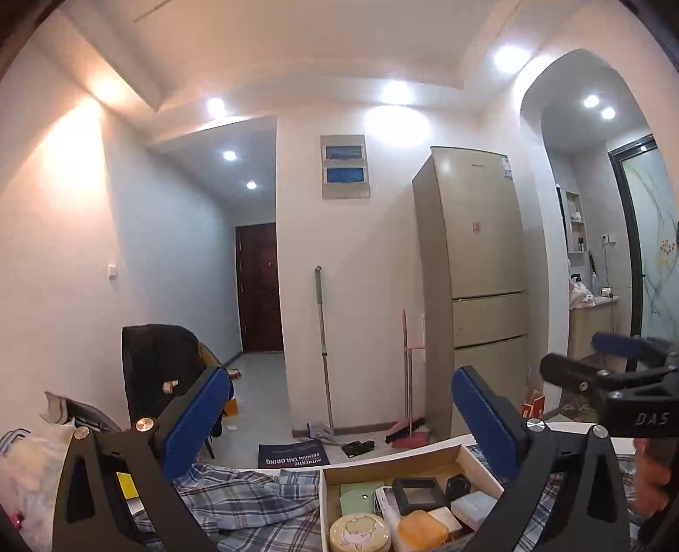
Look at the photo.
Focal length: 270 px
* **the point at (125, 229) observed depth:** 158.6 cm
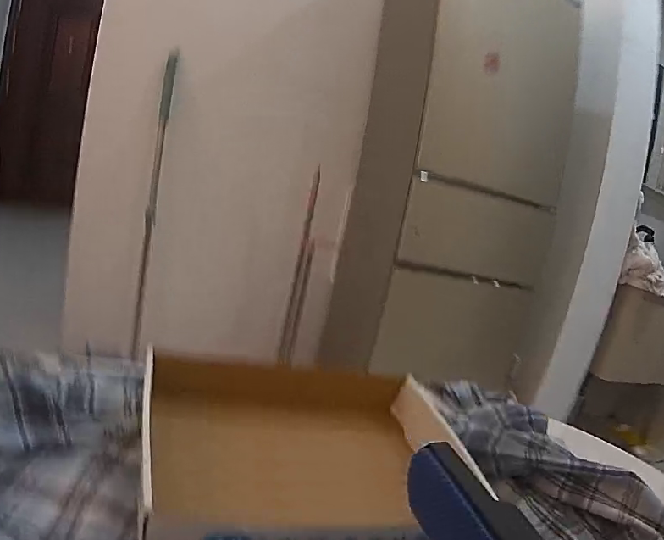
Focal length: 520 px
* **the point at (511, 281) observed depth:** 155.4 cm
